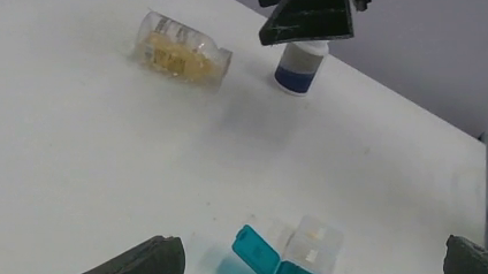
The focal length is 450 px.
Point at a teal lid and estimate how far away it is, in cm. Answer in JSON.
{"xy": [252, 248], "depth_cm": 32.7}
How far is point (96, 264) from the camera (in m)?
0.304
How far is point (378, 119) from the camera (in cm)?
61.7
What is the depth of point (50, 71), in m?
0.418
